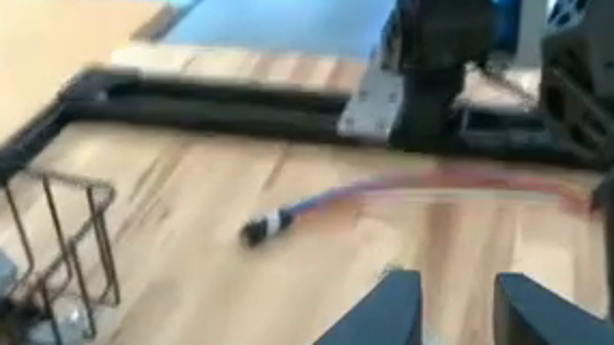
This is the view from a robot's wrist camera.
Tell me how far into the scene pixel column 280, row 16 sits, measured from the camera.
[1] 119.1 in
[2] 247.7 in
[3] 1070.4 in
[4] 514.9 in
[1]
Give me the range from the camera to pixel column 179, row 86.
[1] 29.7 in
[2] 17.3 in
[1]
farther from camera: pixel column 458, row 37 than pixel column 110, row 91?
[1] Yes
[2] No
[2]
Going by depth from the camera, is pixel column 393, row 324 the nearer one relative to pixel column 469, row 286?
[1] Yes
[2] No
[1]
What is the depth value of pixel column 286, row 3?
[1] 75.8 in
[2] 123.3 in
[2]
I'd like to know the distance between pixel column 280, row 16 and pixel column 393, row 324.
[1] 119.1 in
[2] 170.9 in
[1]
